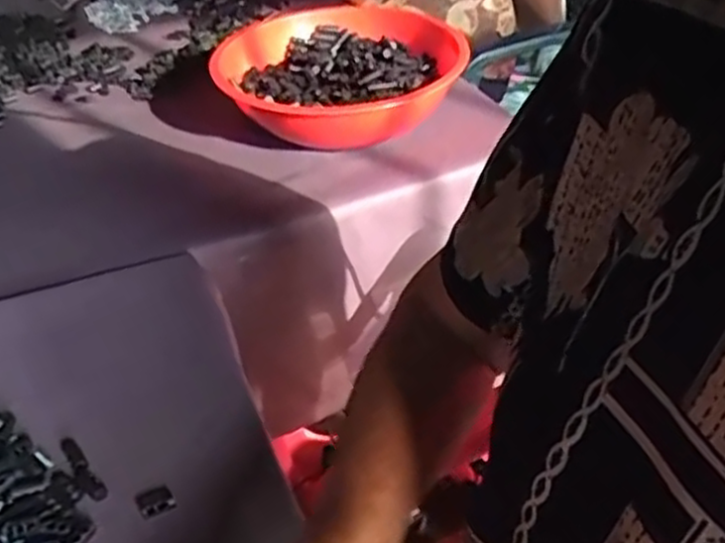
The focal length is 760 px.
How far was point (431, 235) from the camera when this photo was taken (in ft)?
2.467

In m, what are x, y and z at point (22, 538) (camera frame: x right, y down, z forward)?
(-0.182, 0.143, 0.408)

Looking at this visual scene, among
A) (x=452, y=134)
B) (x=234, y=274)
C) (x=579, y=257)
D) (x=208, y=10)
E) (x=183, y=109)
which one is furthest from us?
(x=208, y=10)

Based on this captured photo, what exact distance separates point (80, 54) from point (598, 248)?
0.881 meters

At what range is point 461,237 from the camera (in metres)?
0.382

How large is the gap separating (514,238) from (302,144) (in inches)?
17.00

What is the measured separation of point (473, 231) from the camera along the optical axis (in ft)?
1.221

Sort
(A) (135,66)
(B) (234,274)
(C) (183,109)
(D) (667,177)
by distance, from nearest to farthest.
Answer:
(D) (667,177) → (B) (234,274) → (C) (183,109) → (A) (135,66)

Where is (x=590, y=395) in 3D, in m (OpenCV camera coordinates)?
(0.074, 0.041, 0.245)

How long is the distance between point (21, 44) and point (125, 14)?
0.192 m

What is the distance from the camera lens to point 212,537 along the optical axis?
412mm

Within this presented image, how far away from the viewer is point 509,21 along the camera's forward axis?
3.557 ft

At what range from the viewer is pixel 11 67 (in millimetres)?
925

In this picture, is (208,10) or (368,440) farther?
(208,10)

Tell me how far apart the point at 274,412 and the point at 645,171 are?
58.7cm

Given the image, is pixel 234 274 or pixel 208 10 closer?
pixel 234 274

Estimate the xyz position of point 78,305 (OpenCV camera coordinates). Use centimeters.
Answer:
(-22.0, 2.7, 59.3)

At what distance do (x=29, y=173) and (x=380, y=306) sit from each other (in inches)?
14.59

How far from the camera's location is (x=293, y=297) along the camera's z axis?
0.718 m

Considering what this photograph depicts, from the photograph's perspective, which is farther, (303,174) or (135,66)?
(135,66)

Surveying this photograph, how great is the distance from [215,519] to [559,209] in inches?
10.30

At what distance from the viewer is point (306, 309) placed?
0.731 m

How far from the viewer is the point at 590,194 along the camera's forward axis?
0.902 ft
